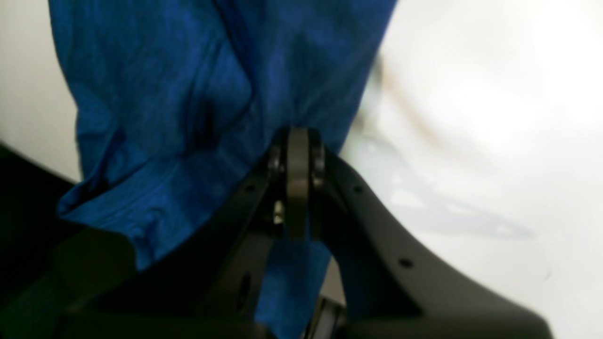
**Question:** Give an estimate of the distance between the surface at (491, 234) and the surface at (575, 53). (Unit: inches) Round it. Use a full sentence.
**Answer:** In the real scene, the surface at (491, 234) and the surface at (575, 53) are separated by 3 in, point to point.

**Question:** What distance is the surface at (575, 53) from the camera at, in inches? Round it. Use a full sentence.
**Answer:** The estimated depth of the surface at (575, 53) from the camera is 4 in.

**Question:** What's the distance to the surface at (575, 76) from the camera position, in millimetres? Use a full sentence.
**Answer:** The distance between the lens and the surface at (575, 76) is 97 mm.

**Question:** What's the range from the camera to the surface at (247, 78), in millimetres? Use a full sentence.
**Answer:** From the lens, the surface at (247, 78) is about 139 mm away.

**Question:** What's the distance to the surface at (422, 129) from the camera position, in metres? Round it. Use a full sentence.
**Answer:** The surface at (422, 129) has a depth from the camera of 0.12 m.

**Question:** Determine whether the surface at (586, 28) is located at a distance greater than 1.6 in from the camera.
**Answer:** Yes.

